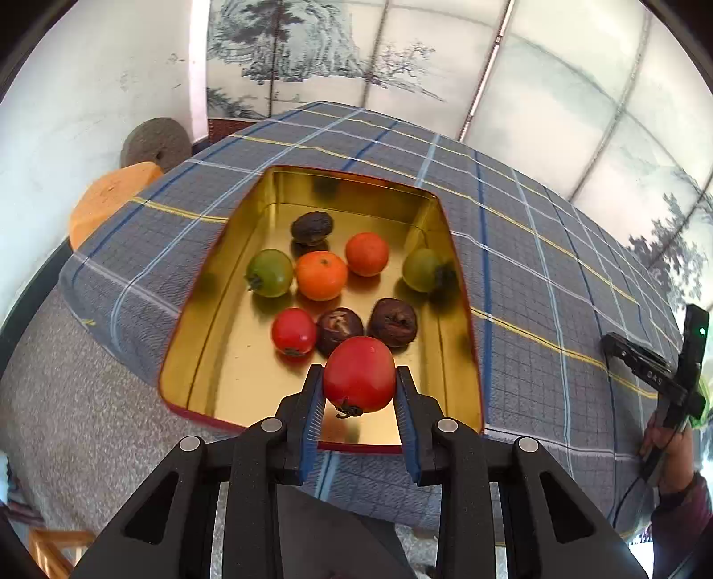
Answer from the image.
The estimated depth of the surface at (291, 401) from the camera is 0.090 metres.
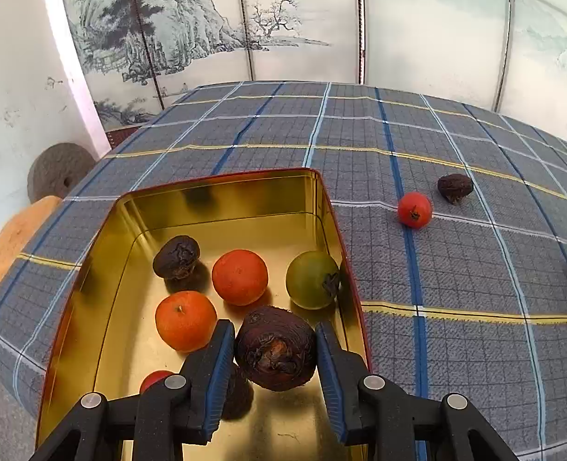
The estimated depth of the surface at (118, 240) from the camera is 0.214 metres.
